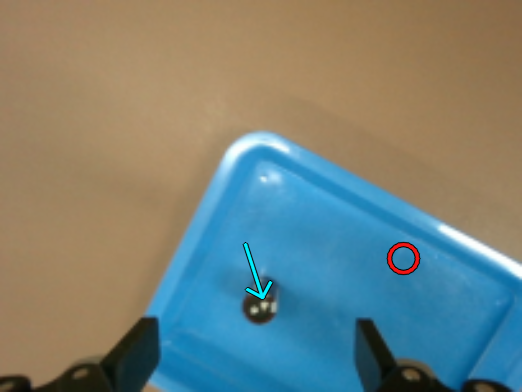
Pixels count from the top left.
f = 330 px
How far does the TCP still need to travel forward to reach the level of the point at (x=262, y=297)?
around 11.8 centimeters
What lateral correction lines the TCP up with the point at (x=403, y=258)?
right: 13.3 centimeters
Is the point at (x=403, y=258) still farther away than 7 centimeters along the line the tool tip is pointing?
yes
